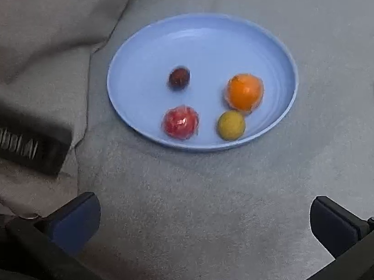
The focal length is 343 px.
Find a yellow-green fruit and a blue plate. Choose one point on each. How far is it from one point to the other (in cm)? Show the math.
Yellow-green fruit: pixel (232, 125), depth ~ 30.8 cm
Blue plate: pixel (162, 40), depth ~ 39.8 cm
Gap across the image ~ 12.5 cm
Depth gap = 39.8 - 30.8 = 9.0 cm
Distance = sqrt(gap across the image**2 + depth gap**2) = sqrt(12.5**2 + 9.0**2) = 15.4 cm
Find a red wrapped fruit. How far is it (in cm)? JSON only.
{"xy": [180, 122], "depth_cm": 30.4}
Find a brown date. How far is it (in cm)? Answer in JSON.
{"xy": [179, 78], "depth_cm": 34.3}
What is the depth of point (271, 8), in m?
0.461
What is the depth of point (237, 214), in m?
0.273
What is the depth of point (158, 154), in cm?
30.8
